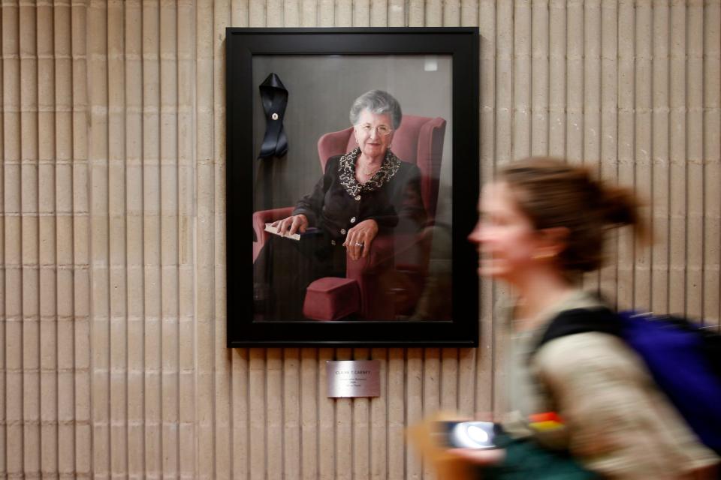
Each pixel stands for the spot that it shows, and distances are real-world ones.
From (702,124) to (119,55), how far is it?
2.52m

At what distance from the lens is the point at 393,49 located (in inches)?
86.4

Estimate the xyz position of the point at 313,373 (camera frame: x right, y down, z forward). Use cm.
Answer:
(-20, 58, 229)

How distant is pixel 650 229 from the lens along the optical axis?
109 centimetres

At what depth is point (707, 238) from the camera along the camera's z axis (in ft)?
7.45

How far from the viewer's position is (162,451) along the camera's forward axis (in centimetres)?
232

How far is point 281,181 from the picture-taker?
7.30 ft

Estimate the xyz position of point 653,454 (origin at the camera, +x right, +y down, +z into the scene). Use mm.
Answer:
(435, 320, 787)

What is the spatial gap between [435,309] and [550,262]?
1.28 metres

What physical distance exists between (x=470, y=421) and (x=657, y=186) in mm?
1658

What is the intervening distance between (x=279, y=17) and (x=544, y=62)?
1.14m

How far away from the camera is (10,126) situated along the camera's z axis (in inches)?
90.5

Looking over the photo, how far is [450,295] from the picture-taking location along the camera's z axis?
223 cm

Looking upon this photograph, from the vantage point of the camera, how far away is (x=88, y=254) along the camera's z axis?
230 centimetres

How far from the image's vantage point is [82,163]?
2291 mm

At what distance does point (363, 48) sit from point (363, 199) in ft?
2.05

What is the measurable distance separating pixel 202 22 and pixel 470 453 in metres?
2.03

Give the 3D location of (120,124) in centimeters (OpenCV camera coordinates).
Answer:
(-103, -50, 228)
